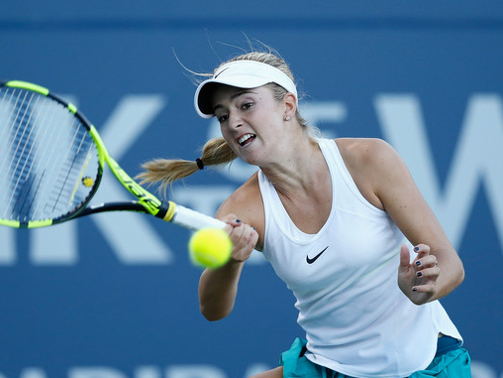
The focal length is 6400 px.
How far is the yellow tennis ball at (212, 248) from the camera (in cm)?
1053.1
